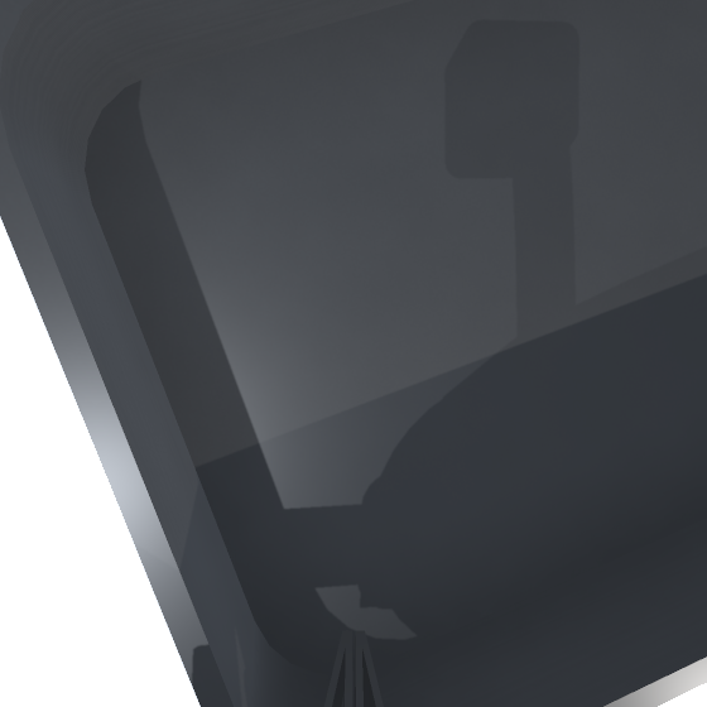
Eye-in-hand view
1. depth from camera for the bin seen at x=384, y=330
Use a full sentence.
The estimated depth of the bin seen at x=384, y=330 from the camera is 167 mm.
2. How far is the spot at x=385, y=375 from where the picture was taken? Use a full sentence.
From where the picture was taken, the spot at x=385, y=375 is about 168 mm away.
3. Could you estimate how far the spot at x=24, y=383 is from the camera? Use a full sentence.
In camera coordinates, the spot at x=24, y=383 has a depth of 156 mm.
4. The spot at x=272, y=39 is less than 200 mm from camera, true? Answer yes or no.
Yes.
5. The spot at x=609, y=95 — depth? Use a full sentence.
The spot at x=609, y=95 has a depth from the camera of 175 mm.
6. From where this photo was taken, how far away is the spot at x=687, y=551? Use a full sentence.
Relative to the camera, the spot at x=687, y=551 sits at a depth of 174 mm.
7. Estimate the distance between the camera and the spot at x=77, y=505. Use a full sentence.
The depth of the spot at x=77, y=505 is 159 mm.
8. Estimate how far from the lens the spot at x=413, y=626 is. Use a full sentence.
The camera sees the spot at x=413, y=626 at a depth of 174 mm.
